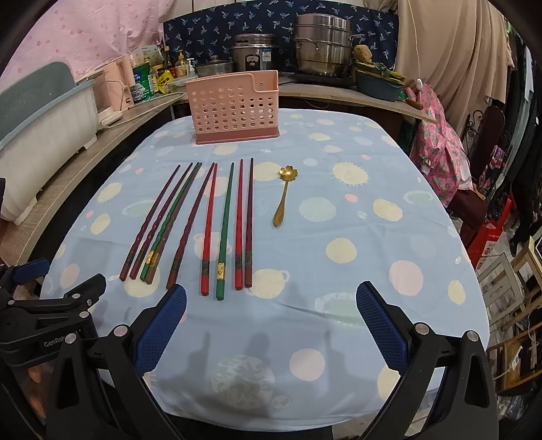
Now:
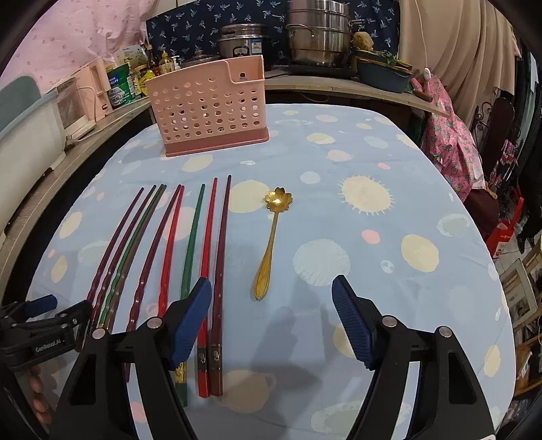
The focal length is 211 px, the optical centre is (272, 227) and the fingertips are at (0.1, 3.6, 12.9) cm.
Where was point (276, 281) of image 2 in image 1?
[288, 218]
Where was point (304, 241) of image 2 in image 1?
[306, 198]
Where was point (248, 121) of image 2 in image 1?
[264, 121]
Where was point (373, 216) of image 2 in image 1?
[353, 187]
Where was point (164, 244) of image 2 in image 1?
[206, 199]
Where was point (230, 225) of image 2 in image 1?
[255, 187]
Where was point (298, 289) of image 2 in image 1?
[302, 222]
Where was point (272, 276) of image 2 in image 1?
[285, 215]
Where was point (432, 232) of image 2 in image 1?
[398, 199]
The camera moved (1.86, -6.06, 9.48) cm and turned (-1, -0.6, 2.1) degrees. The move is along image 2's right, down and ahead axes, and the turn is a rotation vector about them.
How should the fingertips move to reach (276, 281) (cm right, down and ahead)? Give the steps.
Same point in image 1: (288, 218)
Lens distortion: small
Corrected for the turn = (288, 218) rotated by (1, 0.6, -2.1) degrees = (290, 214)
Shift in y = 214 - 281 = -67 px
Pixels from centre = 214 - 227 = -13 px
Depth = (focal length × move down - pixels from centre × move ahead) / shift = (211 × (-6.06) - (-13) × 9.48) / (-67) = (-1278.66 - (-123.24)) / (-67) = -1155.42 / (-67) = 17.2 cm
Right of the camera ≈ 0.4 cm
Down from the camera ≈ 4.6 cm
Offset = (right, down, depth) - fingertips = (0.4, 4.6, 17.2) - (0.1, 3.6, 12.9) = (0.3, 1.0, 4.3) cm
Between the fingers? no
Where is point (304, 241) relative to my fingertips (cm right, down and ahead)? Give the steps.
Same point in image 1: (306, 198)
Lens distortion: small
Corrected for the turn = (306, 198) rotated by (1, 0.6, -2.1) degrees = (307, 193)
Shift in y = 193 - 241 = -48 px
Pixels from centre = 193 - 227 = -34 px
Depth = (focal length × move down - pixels from centre × move ahead) / shift = (211 × (-6.06) - (-34) × 9.48) / (-48) = (-1278.66 - (-322.32)) / (-48) = -956.34 / (-48) = 19.9 cm
Right of the camera = (x - centre x) × depth / focal length = (304 - 272) × 19.9 / 211 = 3.0 cm
Down from the camera = (y - centre y) × depth / focal length = (241 - 227) × 19.9 / 211 = 1.3 cm
Offset = (right, down, depth) - fingertips = (3.0, 1.3, 19.9) - (0.1, 3.6, 12.9) = (2.9, -2.3, 7.0) cm
Between the fingers? no
